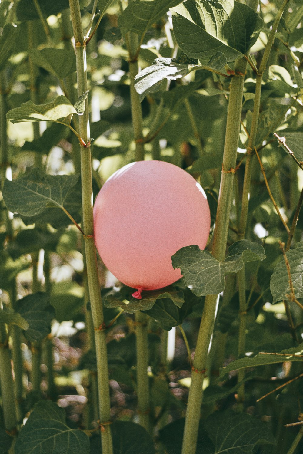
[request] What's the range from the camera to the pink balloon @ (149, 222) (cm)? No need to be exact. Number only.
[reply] 119
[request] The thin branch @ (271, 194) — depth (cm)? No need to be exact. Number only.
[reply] 126
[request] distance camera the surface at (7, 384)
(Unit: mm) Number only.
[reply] 1540
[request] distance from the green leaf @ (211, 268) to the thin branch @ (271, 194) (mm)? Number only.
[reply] 224
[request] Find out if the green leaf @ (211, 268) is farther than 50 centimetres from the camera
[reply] Yes.
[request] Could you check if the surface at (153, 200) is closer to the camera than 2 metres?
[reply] Yes.
